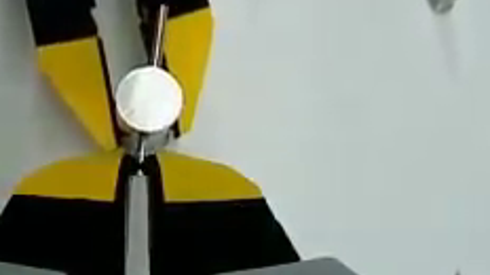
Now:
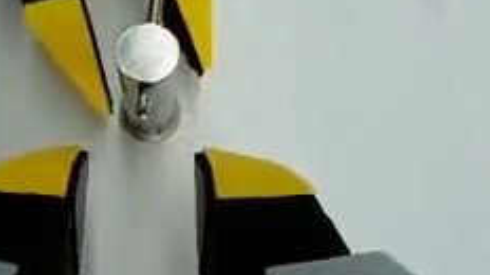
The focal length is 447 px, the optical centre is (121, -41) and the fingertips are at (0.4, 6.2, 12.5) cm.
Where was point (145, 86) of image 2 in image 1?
[144, 134]
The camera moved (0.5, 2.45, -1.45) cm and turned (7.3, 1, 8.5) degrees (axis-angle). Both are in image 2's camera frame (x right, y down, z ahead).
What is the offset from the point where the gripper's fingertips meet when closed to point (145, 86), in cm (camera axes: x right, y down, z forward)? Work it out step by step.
In image 1: (144, 134)
Lens distortion: small
With the camera's turn undone = (144, 134) rotated by (-7.3, -1, -8.5) degrees = (169, 198)
Disparity in y = 198 - 86 = 112 px
Pixels from centre = 198 - (-41) = 239 px
Depth = (focal length × move down - pixels from centre × move ahead) / disparity = (447 × 2.45 - 239 × (-1.45)) / 112 = (1095.15 - (-346.55)) / 112 = 1441.7 / 112 = 12.9 cm
Right of the camera = (x - centre x) × depth / focal length = (145 - 121) × 12.9 / 447 = 0.7 cm
Down from the camera = (y - centre y) × depth / focal length = (86 - (-41)) × 12.9 / 447 = 3.7 cm
Offset = (right, down, depth) - fingertips = (0.7, 3.7, 12.9) - (0.4, 6.2, 12.5) = (0.3, -2.5, 0.4) cm
Between the fingers? no
